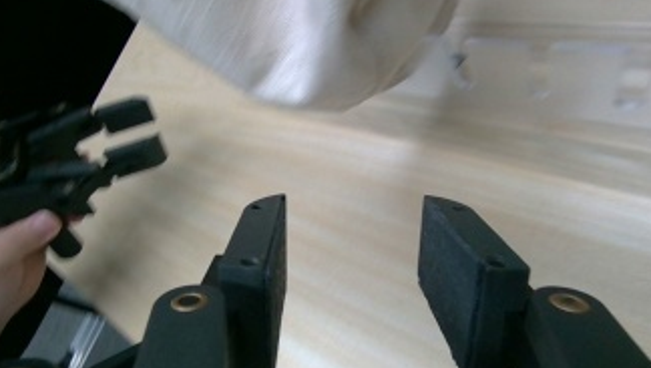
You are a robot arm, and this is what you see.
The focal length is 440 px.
closest to lens, pixel (x=633, y=13) or pixel (x=531, y=296) - pixel (x=531, y=296)
pixel (x=463, y=129) depth value - 27.2cm
Euclidean distance pixel (x=633, y=13) to pixel (x=418, y=149) - 13.6cm
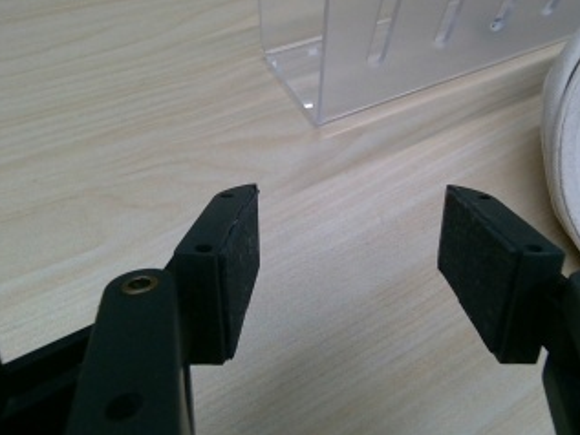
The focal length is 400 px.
closest to lens, pixel (x=291, y=214) or pixel (x=533, y=41) - pixel (x=291, y=214)
pixel (x=392, y=176) depth value - 17.9cm
Euclidean distance pixel (x=392, y=176) to pixel (x=533, y=41) - 13.7cm
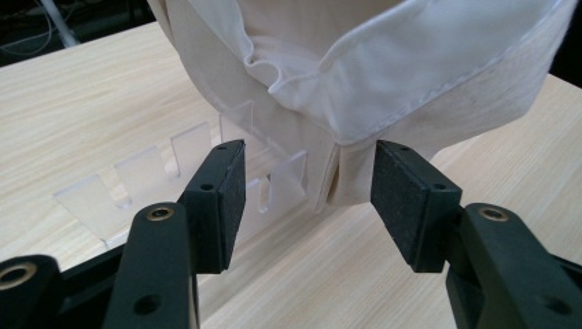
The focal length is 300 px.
closest to lens, pixel (x=505, y=147) or pixel (x=299, y=314) - pixel (x=299, y=314)
pixel (x=548, y=184) depth value - 27.9cm
Euclidean distance pixel (x=299, y=314) to pixel (x=245, y=266) - 5.1cm
